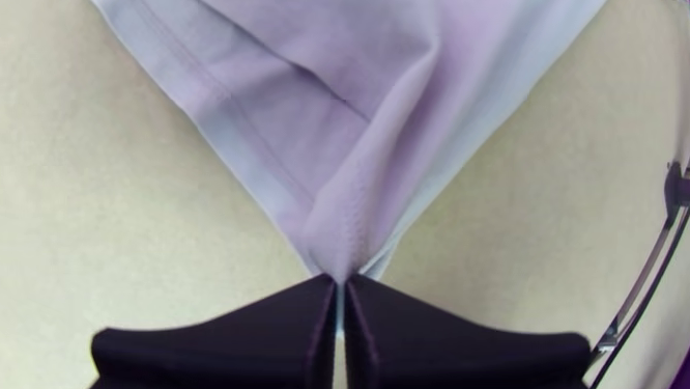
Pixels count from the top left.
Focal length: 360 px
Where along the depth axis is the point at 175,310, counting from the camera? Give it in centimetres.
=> around 13.0 centimetres
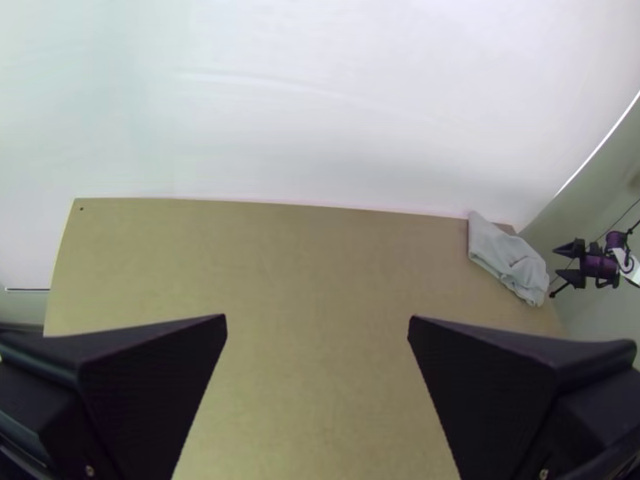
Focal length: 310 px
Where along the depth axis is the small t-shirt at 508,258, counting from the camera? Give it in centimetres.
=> around 72.5 centimetres
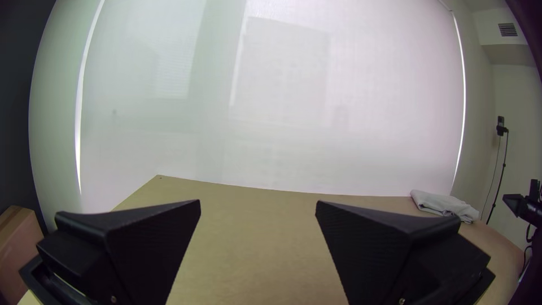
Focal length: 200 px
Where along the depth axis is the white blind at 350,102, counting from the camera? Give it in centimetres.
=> around 56.6 centimetres
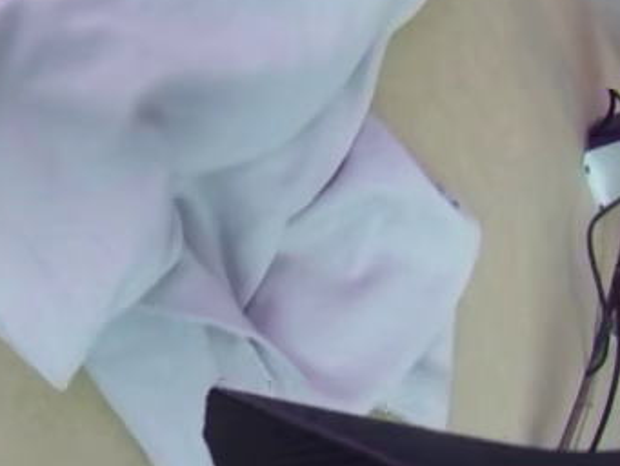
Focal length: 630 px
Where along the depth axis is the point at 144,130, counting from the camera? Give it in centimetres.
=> around 18.9 centimetres
